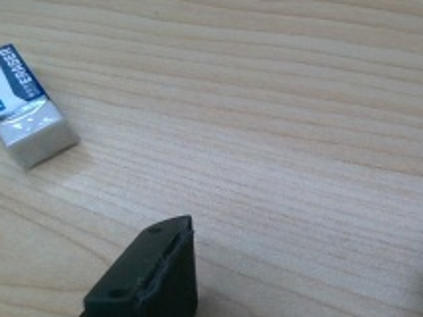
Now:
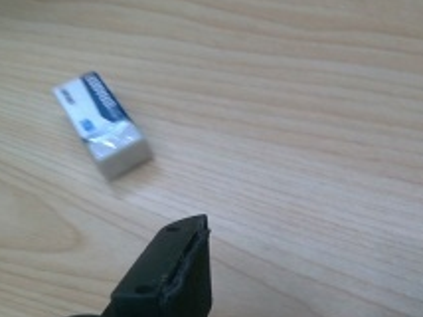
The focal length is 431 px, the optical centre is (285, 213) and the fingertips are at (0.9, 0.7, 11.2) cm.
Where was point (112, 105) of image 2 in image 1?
[27, 81]
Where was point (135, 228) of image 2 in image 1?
[54, 224]
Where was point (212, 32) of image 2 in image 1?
[152, 2]
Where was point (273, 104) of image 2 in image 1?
[218, 81]
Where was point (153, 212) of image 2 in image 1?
[75, 205]
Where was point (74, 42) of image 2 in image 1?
out of view
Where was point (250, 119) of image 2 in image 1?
[191, 98]
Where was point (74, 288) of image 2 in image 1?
out of view
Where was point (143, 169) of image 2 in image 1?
[66, 155]
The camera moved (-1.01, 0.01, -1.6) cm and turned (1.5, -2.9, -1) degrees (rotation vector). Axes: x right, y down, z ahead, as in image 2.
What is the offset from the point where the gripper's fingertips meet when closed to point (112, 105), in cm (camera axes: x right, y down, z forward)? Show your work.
Match in image 1: (27, 81)
Lens distortion: small
Corrected for the turn = (27, 81) rotated by (-1.5, 2.9, 1) degrees = (60, 93)
Shift in x = 60 - 112 = -52 px
Pixels from centre = 60 - 285 = -225 px
Depth = (focal length × move right - pixels from centre × move ahead) / shift = (431 × (-1.01) - (-225) × (-1.6)) / (-52) = (-435.31 - 360) / (-52) = -795.31 / (-52) = 15.3 cm
Right of the camera = (x - centre x) × depth / focal length = (112 - 285) × 15.3 / 431 = -6.1 cm
Down from the camera = (y - centre y) × depth / focal length = (105 - 213) × 15.3 / 431 = -3.8 cm
From the fingertips = (right, down, depth) - fingertips = (-6.1, -3.8, 15.3) - (0.9, 0.7, 11.2) = (-7.0, -4.5, 4.1) cm
Between the fingers? no
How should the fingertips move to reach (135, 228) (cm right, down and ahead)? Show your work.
Match in image 1: (54, 224)
Lens distortion: small
Corrected for the turn = (54, 224) rotated by (-1.5, 2.9, 1) degrees = (81, 231)
Shift in x = 81 - 135 = -54 px
Pixels from centre = 81 - 285 = -204 px
Depth = (focal length × move right - pixels from centre × move ahead) / shift = (431 × (-1.01) - (-204) × (-1.6)) / (-54) = (-435.31 - 326.4) / (-54) = -761.71 / (-54) = 14.1 cm
Right of the camera = (x - centre x) × depth / focal length = (135 - 285) × 14.1 / 431 = -4.9 cm
Down from the camera = (y - centre y) × depth / focal length = (228 - 213) × 14.1 / 431 = 0.5 cm
From the fingertips = (right, down, depth) - fingertips = (-4.9, 0.5, 14.1) - (0.9, 0.7, 11.2) = (-5.8, -0.2, 2.9) cm
Between the fingers? no
